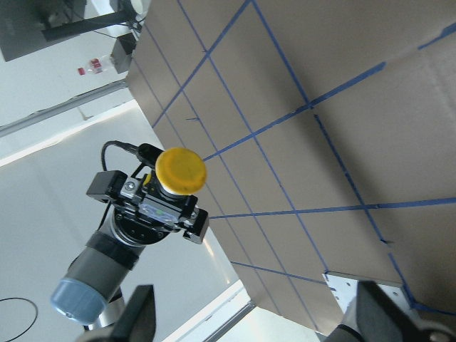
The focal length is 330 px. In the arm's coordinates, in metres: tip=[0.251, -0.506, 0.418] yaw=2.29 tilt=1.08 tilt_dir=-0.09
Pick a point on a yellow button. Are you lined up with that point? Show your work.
Yellow button: at (179, 167)
Spot straight below the gripper: right of the image
Error right in the image ≈ -0.129 m
Error up in the image ≈ -0.033 m
Image right, in the arm's axes = (cos(yaw), sin(yaw)) = (cos(2.29), sin(2.29)) = (-0.659, 0.752)
Image up, in the arm's axes = (-sin(yaw), cos(yaw)) = (-0.752, -0.659)
Move = error right * image right + error up * image up = -0.129 * (-0.659, 0.752) + (-0.033) * (-0.752, -0.659) = (0.110, -0.075) m
Goal = tip + move = (0.251, -0.506) + (0.110, -0.075) = (0.361, -0.581) m
Distance to move = sqrt(0.110^2 + (-0.075)^2) = 0.133 m
Lined up (within 0.02 m)? 0.133 >= 0.02, so no
